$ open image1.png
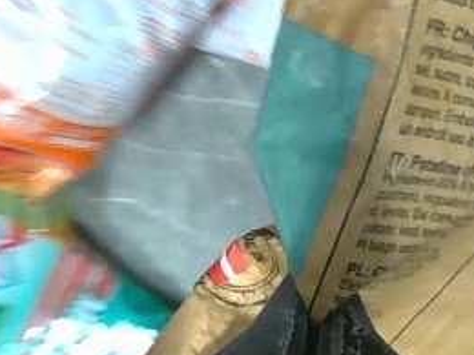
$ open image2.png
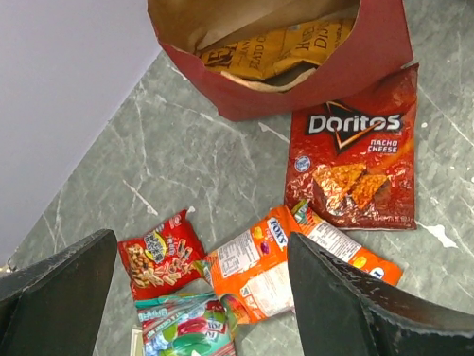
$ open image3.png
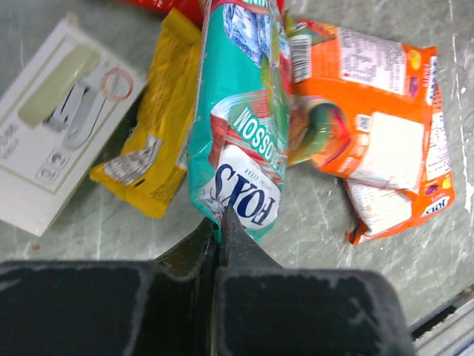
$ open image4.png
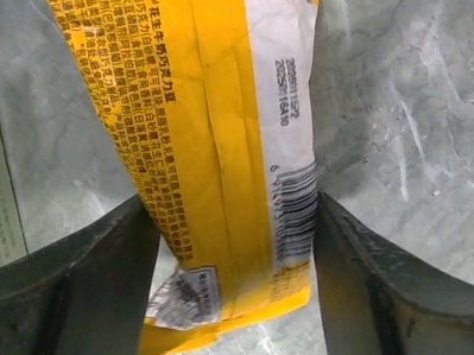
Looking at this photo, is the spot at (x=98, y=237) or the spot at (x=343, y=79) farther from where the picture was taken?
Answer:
The spot at (x=343, y=79).
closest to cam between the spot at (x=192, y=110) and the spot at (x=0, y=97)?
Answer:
The spot at (x=192, y=110).
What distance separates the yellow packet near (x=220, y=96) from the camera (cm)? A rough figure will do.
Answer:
About 11 cm.
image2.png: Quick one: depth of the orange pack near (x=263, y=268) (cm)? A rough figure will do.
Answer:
About 49 cm.
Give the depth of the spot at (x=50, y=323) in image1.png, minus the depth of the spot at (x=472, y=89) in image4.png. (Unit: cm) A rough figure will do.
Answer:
16 cm.
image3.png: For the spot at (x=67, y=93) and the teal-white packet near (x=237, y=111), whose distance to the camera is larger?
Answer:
The spot at (x=67, y=93).
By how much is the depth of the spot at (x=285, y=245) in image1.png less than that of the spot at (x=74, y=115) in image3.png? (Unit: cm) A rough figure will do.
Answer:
5 cm.
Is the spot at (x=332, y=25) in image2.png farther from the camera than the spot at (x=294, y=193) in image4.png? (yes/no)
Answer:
Yes.
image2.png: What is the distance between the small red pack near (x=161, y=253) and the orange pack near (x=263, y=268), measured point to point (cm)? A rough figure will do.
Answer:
About 18 cm.
